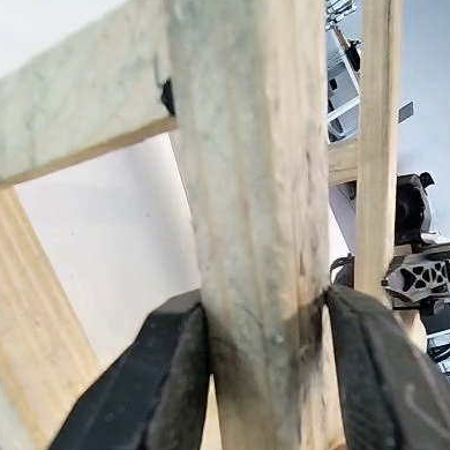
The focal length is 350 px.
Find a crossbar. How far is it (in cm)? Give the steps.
Pixel: (46, 119)
Edges: (33, 59), (92, 159)
Size in the image = sqrt((92 - 33)^2 + (159 - 59)^2) = 116 px
True size ≈ 3.0 cm
Distance from the camera = focal length * true size / size in the image = 350 * 3.0 / 116 = 9.1 cm
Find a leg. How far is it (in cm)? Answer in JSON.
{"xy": [254, 188], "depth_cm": 7.0}
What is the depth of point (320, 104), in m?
0.087
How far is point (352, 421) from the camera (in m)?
0.069
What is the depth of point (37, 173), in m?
0.103
